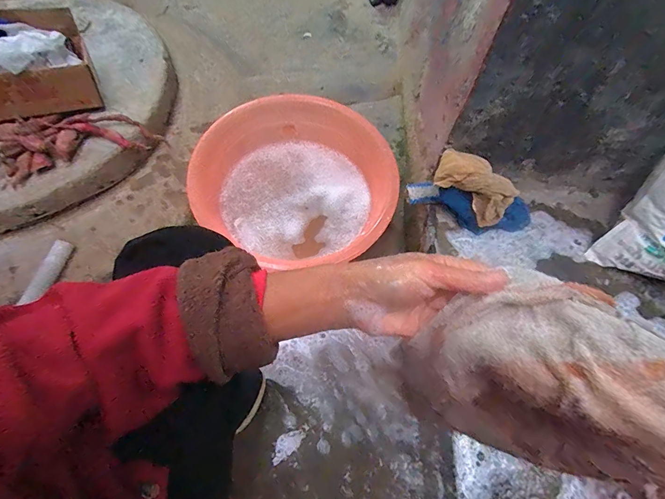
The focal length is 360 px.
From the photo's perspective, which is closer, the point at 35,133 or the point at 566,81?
the point at 566,81

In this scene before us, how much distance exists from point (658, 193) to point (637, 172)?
0.112 metres

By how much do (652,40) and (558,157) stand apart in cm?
23.8

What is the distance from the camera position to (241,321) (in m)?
0.292

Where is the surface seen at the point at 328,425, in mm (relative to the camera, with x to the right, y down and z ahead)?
(-7, 334, 693)

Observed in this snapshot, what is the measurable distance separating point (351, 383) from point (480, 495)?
27.6 cm

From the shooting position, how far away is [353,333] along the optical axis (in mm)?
764

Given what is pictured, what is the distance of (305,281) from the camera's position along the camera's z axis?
0.305 metres

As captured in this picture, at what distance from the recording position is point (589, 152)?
71.1 cm

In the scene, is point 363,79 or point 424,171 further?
point 363,79

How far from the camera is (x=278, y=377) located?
721 mm

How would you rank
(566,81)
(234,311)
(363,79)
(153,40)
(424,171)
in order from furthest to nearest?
(363,79), (153,40), (424,171), (566,81), (234,311)

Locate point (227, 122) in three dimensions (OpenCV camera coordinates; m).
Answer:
(-0.245, -0.296, 0.826)

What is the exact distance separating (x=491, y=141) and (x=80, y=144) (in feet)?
2.763

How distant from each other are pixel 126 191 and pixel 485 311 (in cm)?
80.1

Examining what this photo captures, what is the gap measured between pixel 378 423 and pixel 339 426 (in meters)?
0.073

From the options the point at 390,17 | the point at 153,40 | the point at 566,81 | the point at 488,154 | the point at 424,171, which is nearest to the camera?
the point at 566,81

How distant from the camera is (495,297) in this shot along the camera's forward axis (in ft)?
0.889

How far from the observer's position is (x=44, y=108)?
29.25 inches

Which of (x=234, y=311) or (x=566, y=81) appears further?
(x=566, y=81)

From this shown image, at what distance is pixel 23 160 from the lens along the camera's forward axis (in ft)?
2.342

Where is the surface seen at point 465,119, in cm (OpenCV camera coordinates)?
(24.1, -23.5, 64.7)

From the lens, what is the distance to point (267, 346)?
31.4 cm
